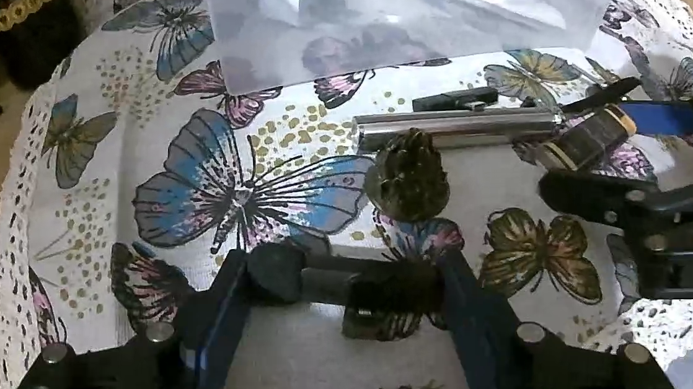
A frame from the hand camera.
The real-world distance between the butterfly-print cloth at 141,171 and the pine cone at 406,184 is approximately 108 millimeters.
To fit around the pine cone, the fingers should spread 30 millimeters.
